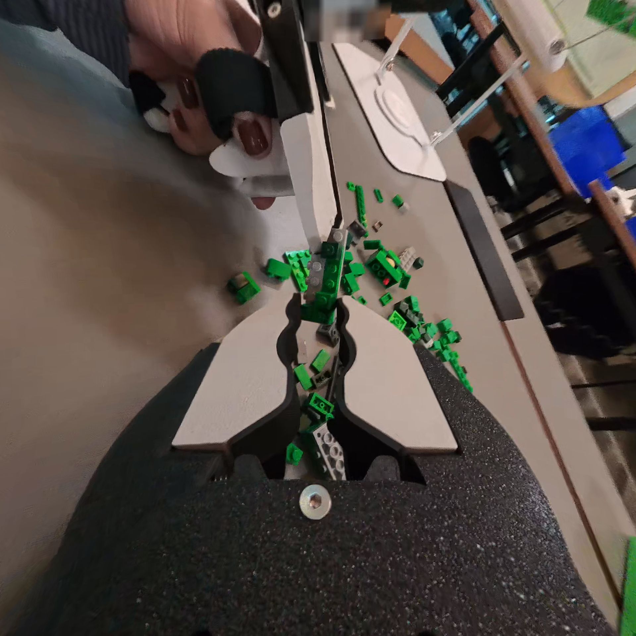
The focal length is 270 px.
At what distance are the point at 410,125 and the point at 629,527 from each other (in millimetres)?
686

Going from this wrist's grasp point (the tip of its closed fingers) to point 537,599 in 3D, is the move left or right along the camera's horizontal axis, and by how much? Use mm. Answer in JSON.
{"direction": "right", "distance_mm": 32}

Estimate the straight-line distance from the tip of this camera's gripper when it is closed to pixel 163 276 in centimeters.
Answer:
8.7

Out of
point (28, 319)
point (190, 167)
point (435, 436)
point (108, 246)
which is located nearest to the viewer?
point (435, 436)

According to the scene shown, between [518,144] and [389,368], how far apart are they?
192.2 centimetres

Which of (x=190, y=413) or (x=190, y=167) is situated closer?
(x=190, y=413)

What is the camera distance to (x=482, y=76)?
151.2 cm

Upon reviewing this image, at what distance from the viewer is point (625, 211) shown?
1.286 meters

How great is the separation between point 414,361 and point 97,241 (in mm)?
160

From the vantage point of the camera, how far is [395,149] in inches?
14.52

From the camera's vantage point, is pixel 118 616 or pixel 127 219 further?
pixel 127 219

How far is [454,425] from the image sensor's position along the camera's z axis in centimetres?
6.7

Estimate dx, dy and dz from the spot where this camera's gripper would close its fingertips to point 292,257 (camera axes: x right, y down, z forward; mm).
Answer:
(-19, -36, 55)

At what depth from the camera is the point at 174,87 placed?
0.151 meters

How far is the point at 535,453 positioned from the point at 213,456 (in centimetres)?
39.8

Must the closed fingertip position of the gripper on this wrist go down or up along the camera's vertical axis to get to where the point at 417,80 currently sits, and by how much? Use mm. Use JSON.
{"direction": "up", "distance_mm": 476}

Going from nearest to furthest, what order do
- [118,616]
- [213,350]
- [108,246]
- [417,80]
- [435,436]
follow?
1. [118,616]
2. [435,436]
3. [213,350]
4. [108,246]
5. [417,80]

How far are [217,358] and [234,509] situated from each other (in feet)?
0.157

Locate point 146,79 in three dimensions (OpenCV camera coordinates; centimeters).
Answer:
(-9.6, -13.4, 15.0)

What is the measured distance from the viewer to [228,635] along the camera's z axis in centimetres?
3.6

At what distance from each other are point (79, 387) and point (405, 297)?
249mm

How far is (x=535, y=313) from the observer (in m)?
0.481

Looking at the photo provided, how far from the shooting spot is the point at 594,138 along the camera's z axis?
4.313ft

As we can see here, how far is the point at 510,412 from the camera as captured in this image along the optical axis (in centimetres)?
31.4

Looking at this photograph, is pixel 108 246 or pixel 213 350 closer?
pixel 213 350

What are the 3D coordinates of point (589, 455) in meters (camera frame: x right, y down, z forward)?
(0.409, 0.207, 0.402)

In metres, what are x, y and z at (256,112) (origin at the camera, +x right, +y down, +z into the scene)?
(-0.026, -0.089, 0.115)
